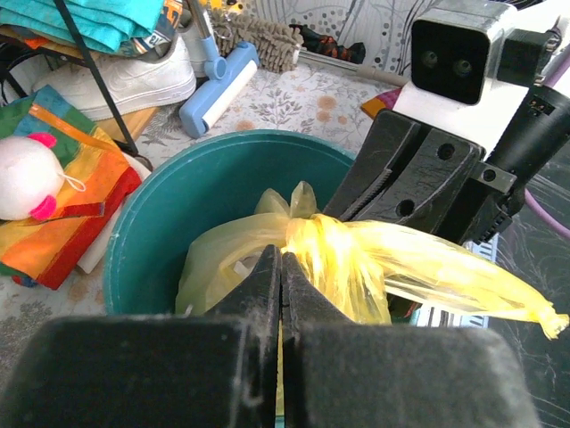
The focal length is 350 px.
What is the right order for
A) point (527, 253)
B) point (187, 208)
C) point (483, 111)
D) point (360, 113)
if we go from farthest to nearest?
point (360, 113), point (527, 253), point (187, 208), point (483, 111)

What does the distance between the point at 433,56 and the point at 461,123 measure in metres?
0.036

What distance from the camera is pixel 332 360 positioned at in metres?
0.032

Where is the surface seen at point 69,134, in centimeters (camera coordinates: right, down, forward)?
(-37.5, -13.9, 59.8)

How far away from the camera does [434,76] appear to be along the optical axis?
0.584 ft

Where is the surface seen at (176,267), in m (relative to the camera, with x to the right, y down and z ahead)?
(-0.111, 0.054, 0.352)

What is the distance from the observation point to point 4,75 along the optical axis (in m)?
0.591

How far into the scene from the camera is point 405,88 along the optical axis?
0.192m

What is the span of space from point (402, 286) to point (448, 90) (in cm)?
10.4

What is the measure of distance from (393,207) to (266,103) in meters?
0.621

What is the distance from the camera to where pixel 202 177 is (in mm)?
340

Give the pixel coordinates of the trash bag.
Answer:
[355,259]

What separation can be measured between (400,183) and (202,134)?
55.6cm

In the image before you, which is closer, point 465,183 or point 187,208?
point 465,183

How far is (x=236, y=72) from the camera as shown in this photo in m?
0.701

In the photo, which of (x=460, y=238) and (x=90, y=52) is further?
(x=90, y=52)

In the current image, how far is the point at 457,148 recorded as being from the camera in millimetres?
160

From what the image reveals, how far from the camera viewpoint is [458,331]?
0.113ft
